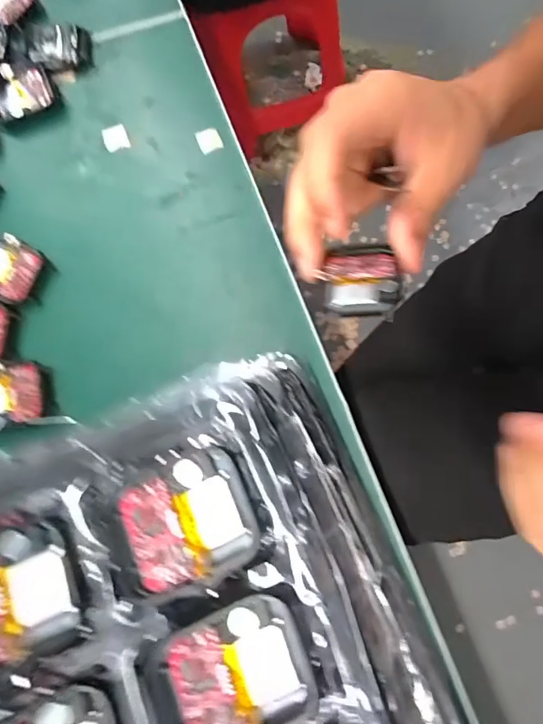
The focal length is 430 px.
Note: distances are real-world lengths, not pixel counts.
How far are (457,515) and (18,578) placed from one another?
1.014 ft

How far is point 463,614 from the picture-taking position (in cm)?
87.4

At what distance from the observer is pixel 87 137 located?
0.984 ft

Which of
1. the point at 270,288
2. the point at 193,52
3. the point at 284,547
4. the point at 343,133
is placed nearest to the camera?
the point at 284,547

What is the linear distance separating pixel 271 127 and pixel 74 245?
0.86 meters

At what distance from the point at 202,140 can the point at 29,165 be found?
116mm

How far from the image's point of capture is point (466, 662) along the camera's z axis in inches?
33.44

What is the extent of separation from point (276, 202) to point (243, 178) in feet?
2.61

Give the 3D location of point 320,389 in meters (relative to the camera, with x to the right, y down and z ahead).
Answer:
(0.033, 0.014, 0.262)

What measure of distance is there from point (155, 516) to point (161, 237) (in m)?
0.20

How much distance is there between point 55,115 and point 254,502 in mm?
305

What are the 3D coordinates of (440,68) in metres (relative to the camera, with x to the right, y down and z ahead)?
(0.531, -0.920, 1.171)

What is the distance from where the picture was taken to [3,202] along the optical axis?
296mm

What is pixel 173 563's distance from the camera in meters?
0.14

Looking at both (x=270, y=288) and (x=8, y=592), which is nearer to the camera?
(x=8, y=592)

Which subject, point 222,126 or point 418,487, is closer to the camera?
point 222,126

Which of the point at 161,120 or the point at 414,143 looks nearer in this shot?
the point at 414,143

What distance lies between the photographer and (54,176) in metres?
0.29

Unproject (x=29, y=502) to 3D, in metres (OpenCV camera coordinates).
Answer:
(-0.074, 0.042, 0.152)

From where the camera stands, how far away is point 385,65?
3.796 feet

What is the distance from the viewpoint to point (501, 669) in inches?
33.66

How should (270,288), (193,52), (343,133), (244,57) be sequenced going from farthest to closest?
(244,57)
(193,52)
(270,288)
(343,133)

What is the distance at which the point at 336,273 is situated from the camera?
0.630 feet
